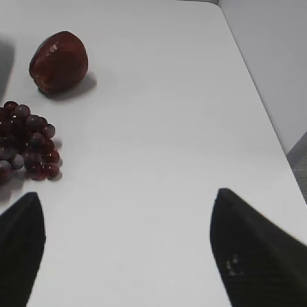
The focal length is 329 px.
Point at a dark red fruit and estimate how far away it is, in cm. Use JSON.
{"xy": [58, 60], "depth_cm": 45.2}
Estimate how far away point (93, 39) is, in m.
0.594
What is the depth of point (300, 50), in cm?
44.8
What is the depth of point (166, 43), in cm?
60.7
